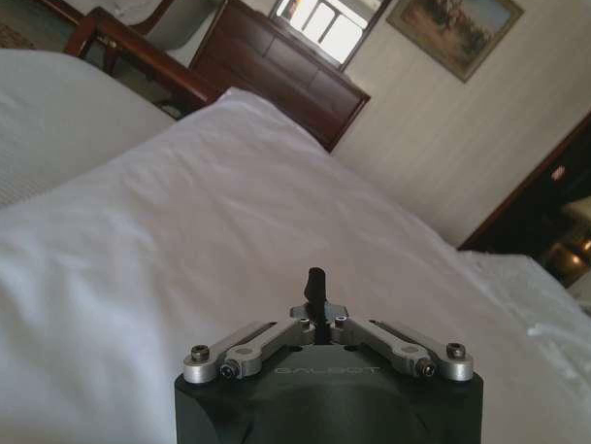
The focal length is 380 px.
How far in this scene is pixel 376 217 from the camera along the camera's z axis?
919 millimetres

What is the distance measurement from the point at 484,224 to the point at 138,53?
305.2 centimetres

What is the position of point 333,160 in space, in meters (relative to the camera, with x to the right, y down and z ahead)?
(0.120, -0.193, 1.214)

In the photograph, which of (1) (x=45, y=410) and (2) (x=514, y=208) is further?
(2) (x=514, y=208)

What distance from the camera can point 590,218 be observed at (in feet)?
6.43

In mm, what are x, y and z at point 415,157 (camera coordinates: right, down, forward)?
(1003, -533, 3193)

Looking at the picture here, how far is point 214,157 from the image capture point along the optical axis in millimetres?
637

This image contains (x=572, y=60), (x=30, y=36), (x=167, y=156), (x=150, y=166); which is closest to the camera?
(x=150, y=166)

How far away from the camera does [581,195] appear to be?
10.051 ft

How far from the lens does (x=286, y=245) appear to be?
504 mm

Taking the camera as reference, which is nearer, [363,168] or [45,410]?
[45,410]

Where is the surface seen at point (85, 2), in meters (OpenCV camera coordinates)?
(-1.227, -1.285, 2.235)

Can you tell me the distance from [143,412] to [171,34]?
2746 mm

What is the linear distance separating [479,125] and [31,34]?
3123 mm

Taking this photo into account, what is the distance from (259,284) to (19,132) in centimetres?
55.7

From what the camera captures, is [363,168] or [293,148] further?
[363,168]

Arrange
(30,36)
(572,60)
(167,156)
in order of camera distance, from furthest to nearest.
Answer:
(572,60) > (30,36) > (167,156)

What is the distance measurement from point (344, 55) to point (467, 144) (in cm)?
123.2

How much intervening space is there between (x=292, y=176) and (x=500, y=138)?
9.597 ft

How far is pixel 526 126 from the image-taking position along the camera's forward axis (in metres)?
3.06

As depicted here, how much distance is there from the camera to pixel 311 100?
2.63 metres

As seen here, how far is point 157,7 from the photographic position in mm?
2205

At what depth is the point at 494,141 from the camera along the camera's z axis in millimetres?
3115
